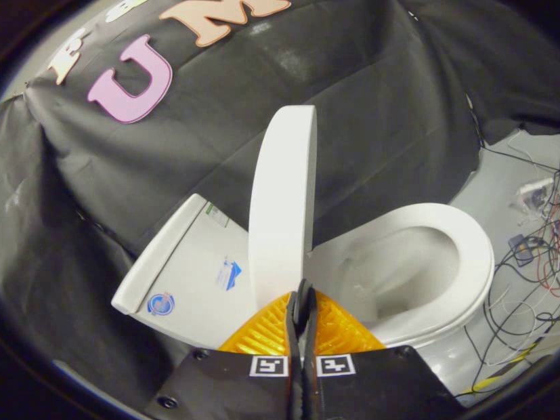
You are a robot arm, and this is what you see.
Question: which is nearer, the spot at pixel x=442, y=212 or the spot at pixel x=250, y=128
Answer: The spot at pixel x=442, y=212

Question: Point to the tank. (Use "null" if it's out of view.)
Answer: x=191, y=265

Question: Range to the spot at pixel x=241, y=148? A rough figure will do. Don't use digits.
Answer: Sixty-four centimetres

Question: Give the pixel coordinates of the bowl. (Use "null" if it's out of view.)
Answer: x=401, y=278

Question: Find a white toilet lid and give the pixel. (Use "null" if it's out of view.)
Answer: x=282, y=207

